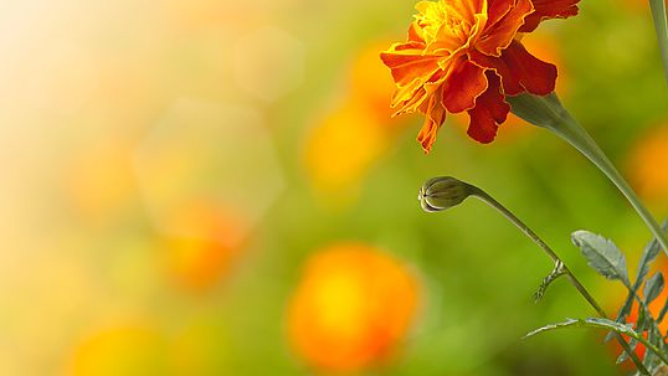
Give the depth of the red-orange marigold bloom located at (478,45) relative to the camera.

0.357m

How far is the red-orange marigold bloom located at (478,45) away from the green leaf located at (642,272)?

0.066m

